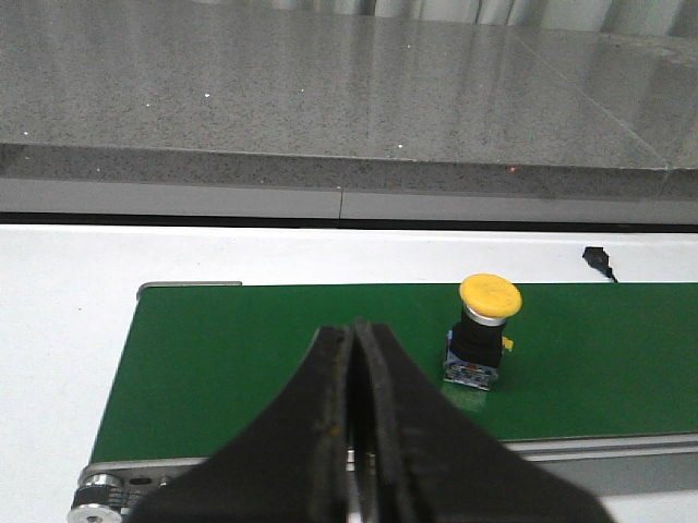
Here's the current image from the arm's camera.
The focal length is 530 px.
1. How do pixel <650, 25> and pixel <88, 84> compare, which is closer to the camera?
Pixel <88, 84>
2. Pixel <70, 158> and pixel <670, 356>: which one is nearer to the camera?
Pixel <670, 356>
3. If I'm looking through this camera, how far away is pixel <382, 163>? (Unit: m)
0.581 m
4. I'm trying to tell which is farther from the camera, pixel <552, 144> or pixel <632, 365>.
Pixel <552, 144>
